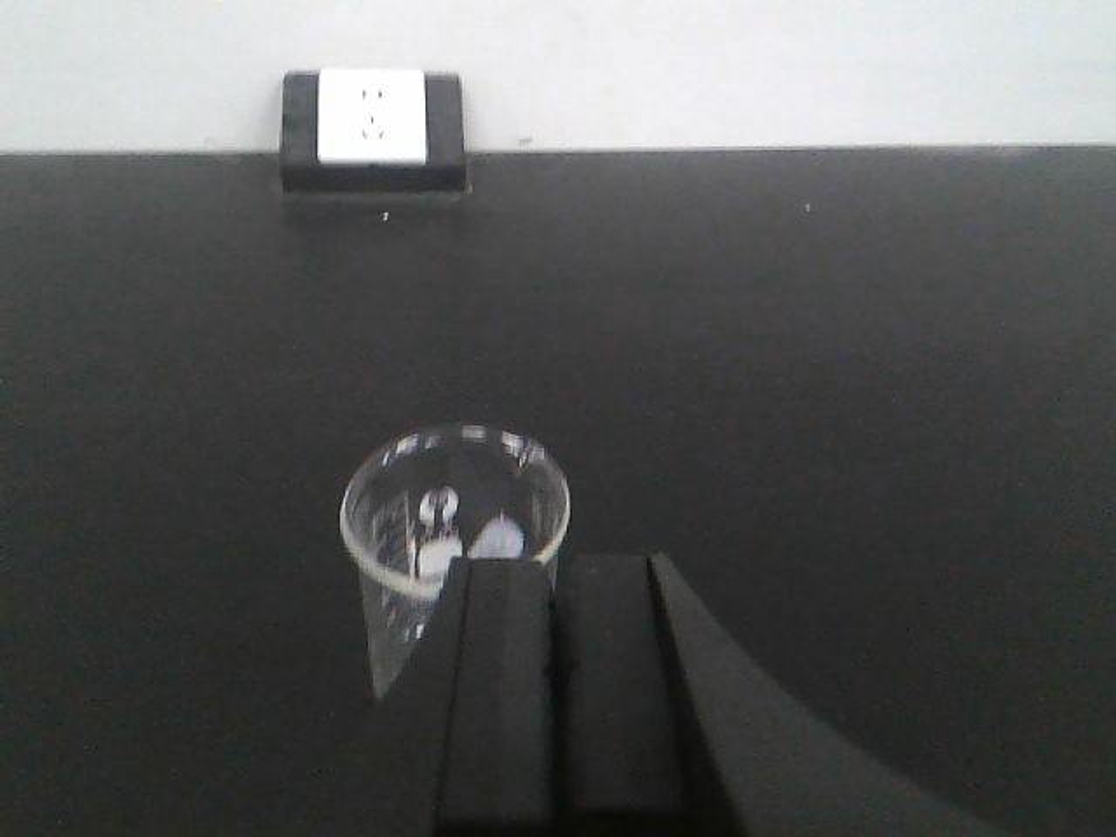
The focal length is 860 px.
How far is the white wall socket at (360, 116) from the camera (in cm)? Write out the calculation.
Actual size ≈ 8.6 cm
Edge pixels: (318, 116), (426, 116)
Apparent size = 426 - 318 = 108 px
Distance = focal length * actual size / apparent size = 860 * 8.6 / 108 = 68.5 cm
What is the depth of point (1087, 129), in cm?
83.4
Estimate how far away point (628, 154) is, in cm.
78.2
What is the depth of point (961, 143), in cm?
82.8
